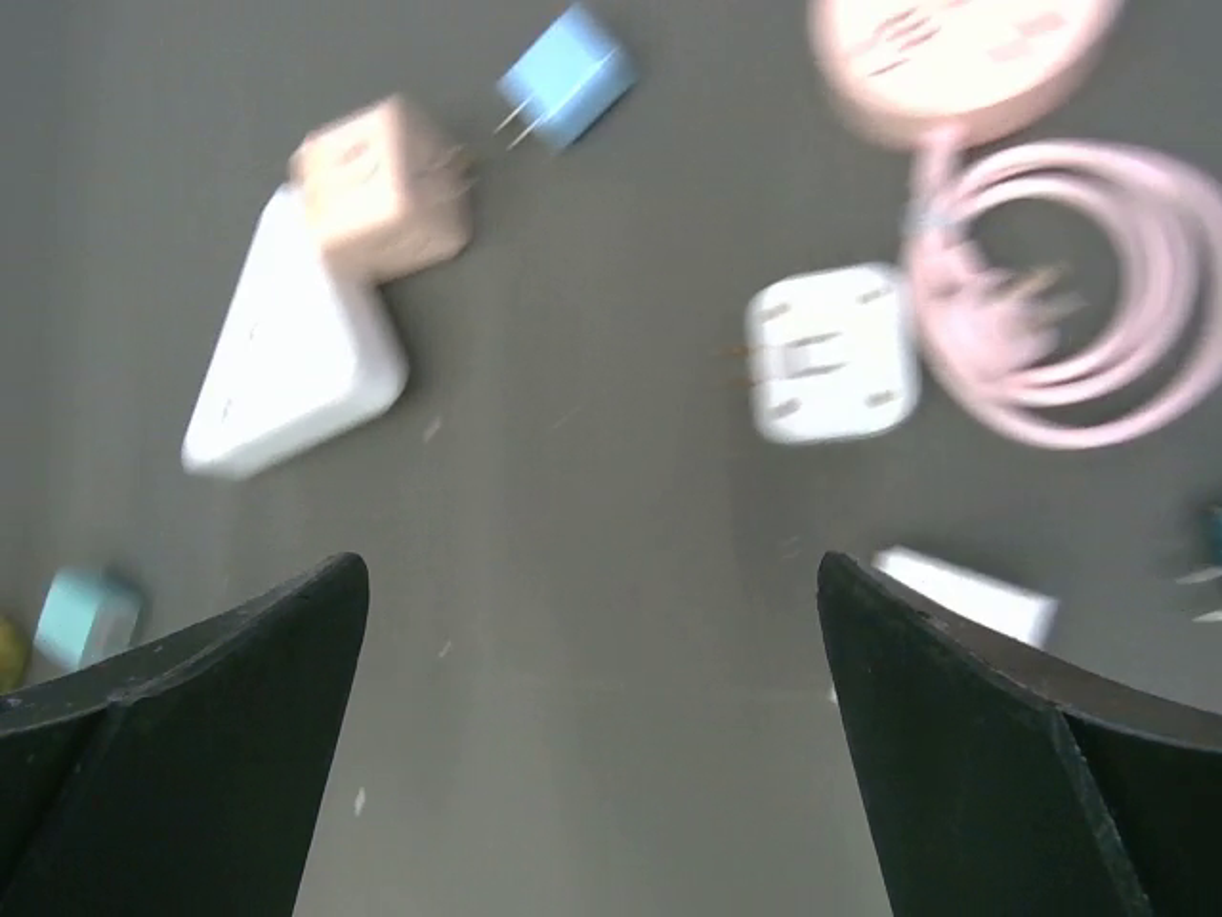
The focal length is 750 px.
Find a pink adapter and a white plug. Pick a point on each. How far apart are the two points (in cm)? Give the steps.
Pink adapter: at (936, 77), depth ~ 27.4 cm
White plug: at (829, 335), depth ~ 29.0 cm
Offset across the image ~ 9.9 cm
Depth offset = 29.0 - 27.4 = 1.6 cm
Total distance = sqrt(offset across the image**2 + depth offset**2) = sqrt(9.9**2 + 1.6**2) = 10.0 cm
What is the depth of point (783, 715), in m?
0.296
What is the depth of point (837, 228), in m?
0.309
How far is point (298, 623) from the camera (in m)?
0.114
